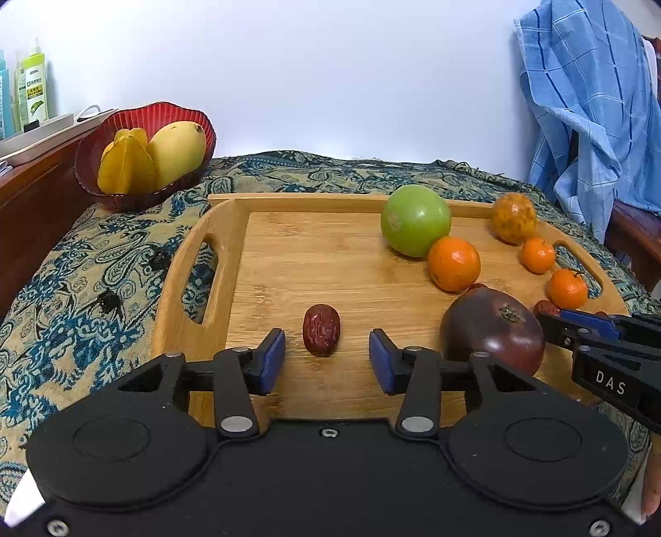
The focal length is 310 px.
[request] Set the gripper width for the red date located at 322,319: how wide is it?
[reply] 21 mm
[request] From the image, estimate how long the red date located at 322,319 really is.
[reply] 31 mm
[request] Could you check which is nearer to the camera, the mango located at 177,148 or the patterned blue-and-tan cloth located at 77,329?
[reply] the patterned blue-and-tan cloth
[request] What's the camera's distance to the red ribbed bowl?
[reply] 416 mm
